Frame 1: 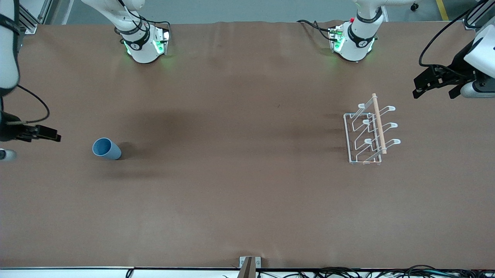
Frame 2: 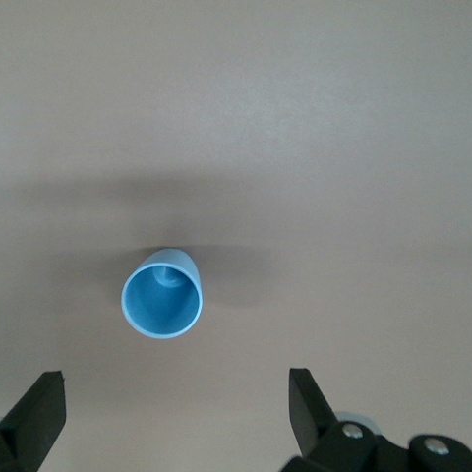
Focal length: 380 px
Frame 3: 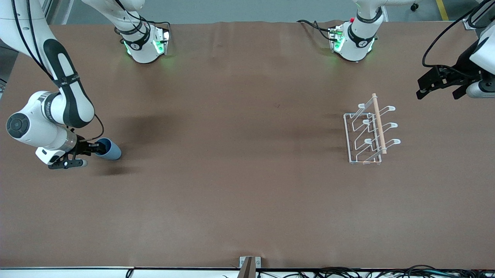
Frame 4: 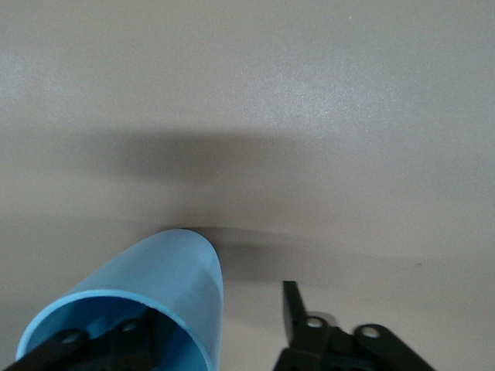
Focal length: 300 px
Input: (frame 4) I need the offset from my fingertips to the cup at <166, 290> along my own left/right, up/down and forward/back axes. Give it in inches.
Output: 0.9 in to the left, 0.8 in up, 1.5 in back
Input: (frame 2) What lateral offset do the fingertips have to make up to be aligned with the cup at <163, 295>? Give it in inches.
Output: 1.3 in to the left
